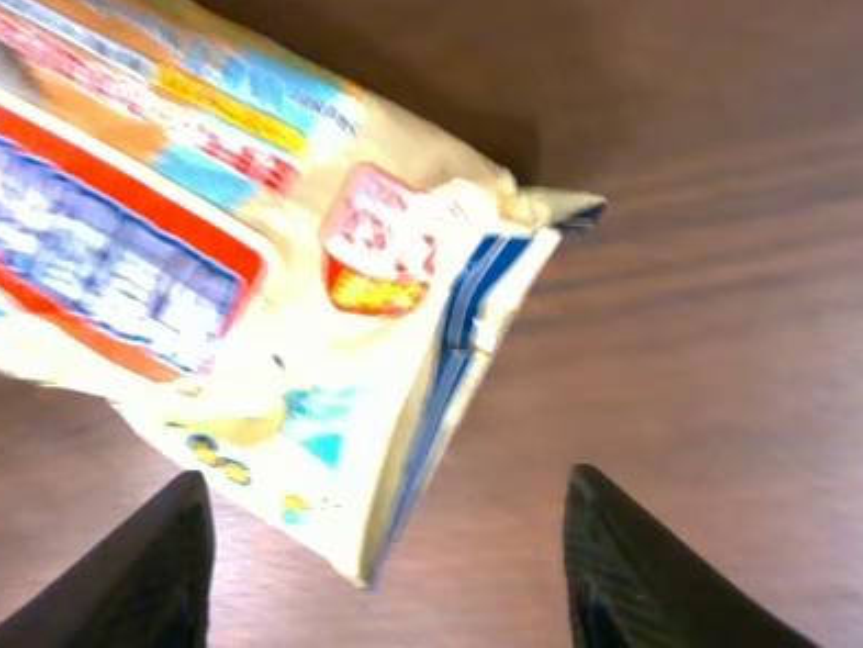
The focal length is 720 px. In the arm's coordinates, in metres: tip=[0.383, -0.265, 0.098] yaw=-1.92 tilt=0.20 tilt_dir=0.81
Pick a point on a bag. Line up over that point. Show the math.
Bag: at (119, 209)
Where the gripper would land: (439, 322)
Error right in the image ≈ -0.066 m
Error up in the image ≈ 0.022 m
Image right, in the arm's axes = (cos(yaw), sin(yaw)) = (cos(-1.92), sin(-1.92)) = (-0.342, -0.940)
Image up, in the arm's axes = (-sin(yaw), cos(yaw)) = (0.940, -0.342)
Move = error right × image right + error up × image up = -0.066 × (-0.342, -0.940) + 0.022 × (0.940, -0.342) = (0.043, 0.055) m
Goal = tip + move = (0.383, -0.265) + (0.043, 0.055) = (0.426, -0.210) m
Distance to move = √(0.043² + 0.055²) = 0.070 m
Lined up before the move (within 0.02 m)? 0.070 ≥ 0.02, so no
